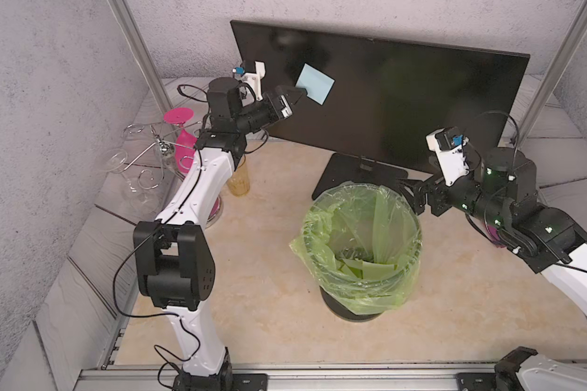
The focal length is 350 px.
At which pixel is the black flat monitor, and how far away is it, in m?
(373, 103), 1.085 m
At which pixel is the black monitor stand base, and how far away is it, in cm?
(341, 168), 114.0 cm
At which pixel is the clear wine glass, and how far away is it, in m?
(113, 161), 0.808 m
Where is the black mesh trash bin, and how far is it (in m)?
(330, 308), 0.858 m
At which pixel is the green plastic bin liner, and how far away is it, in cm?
(360, 244), 87.6 cm
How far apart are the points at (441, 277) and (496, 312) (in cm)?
14.4
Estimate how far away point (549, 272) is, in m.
0.466
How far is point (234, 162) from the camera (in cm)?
66.3
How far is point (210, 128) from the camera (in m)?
0.695
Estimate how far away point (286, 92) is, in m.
0.752
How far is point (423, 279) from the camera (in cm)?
92.0
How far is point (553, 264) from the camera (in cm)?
45.5
